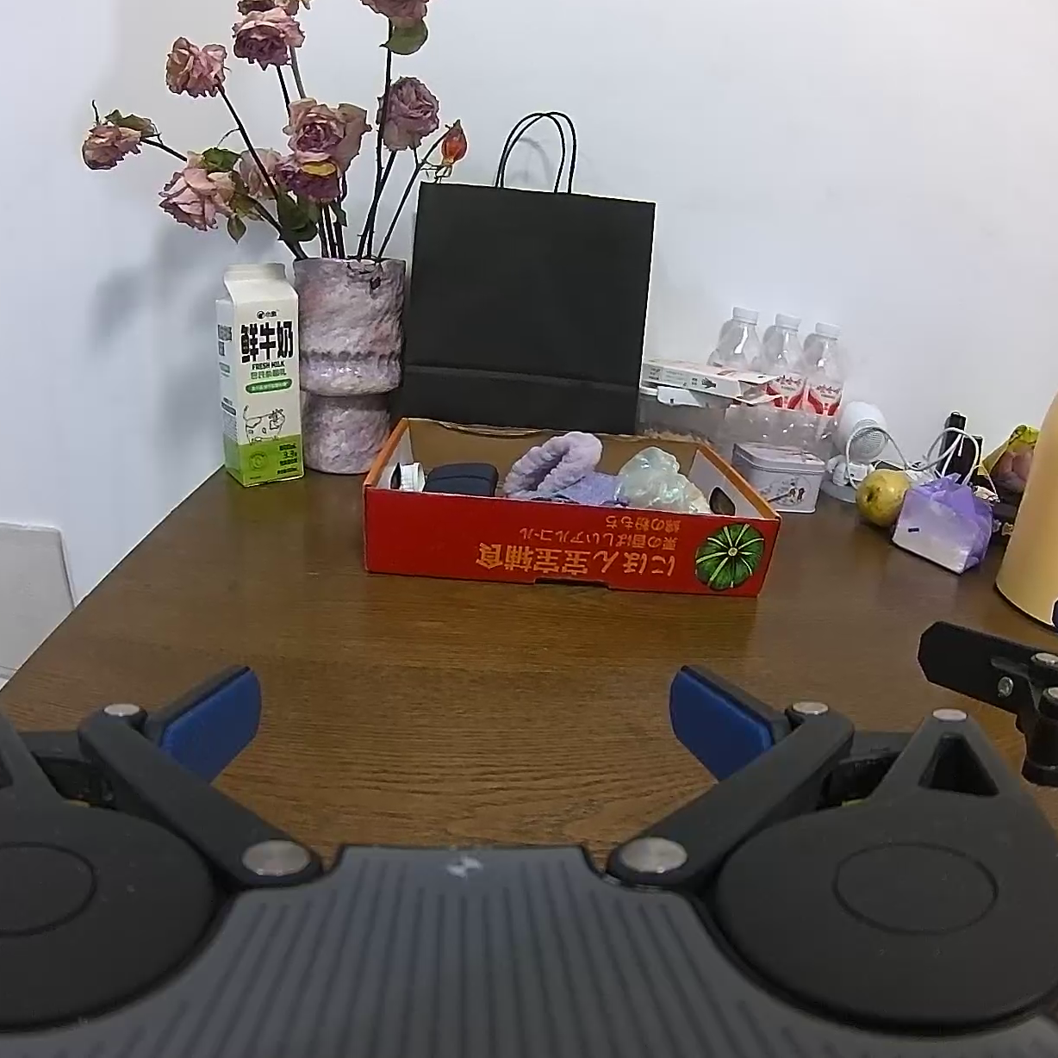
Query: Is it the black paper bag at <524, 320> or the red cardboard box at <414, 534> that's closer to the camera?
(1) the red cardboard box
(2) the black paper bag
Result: 1
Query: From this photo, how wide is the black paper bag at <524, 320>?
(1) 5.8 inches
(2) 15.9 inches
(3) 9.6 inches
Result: 3
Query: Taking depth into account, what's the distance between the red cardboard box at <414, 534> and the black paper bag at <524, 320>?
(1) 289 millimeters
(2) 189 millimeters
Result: 1
